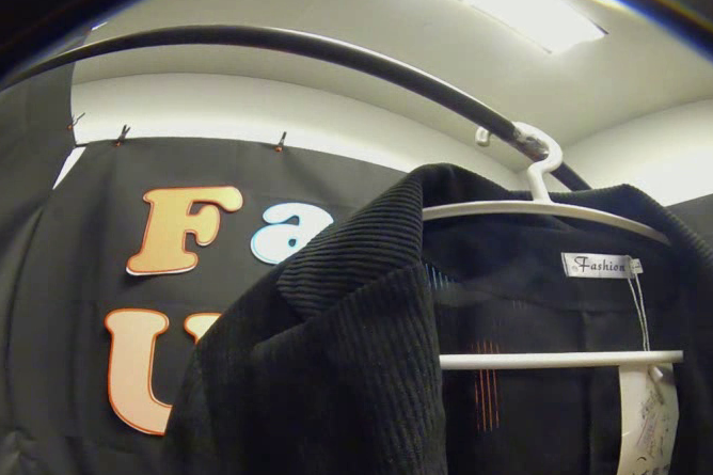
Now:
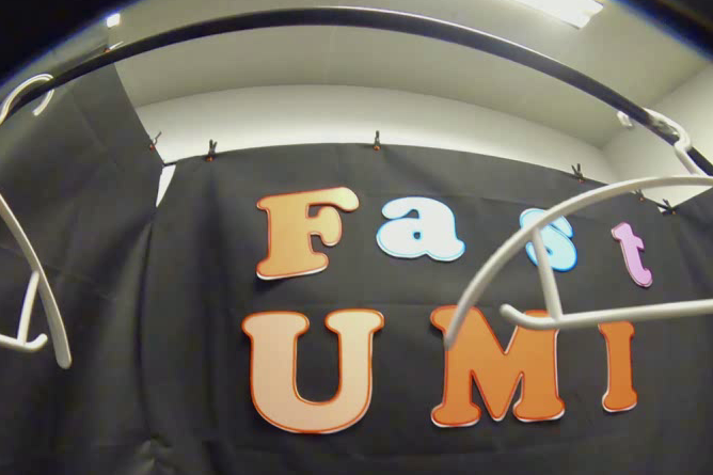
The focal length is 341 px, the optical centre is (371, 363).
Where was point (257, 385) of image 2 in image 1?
[114, 383]
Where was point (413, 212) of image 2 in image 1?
[294, 219]
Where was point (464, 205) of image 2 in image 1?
[347, 216]
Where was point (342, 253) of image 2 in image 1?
[212, 254]
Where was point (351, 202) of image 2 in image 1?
[235, 202]
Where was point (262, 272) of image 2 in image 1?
[131, 267]
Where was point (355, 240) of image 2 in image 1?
[229, 242]
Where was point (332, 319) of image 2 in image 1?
[191, 321]
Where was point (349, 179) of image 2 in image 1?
[240, 179]
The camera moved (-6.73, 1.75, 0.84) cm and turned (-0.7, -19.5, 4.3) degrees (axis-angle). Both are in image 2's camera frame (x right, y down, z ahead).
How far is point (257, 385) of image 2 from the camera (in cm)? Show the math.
In image 1: (114, 383)
Lens distortion: too large to triangulate
Estimated depth ≈ 70.1 cm
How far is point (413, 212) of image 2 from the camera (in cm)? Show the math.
In image 1: (294, 219)
Lens distortion: too large to triangulate
Estimated depth ≈ 77.1 cm
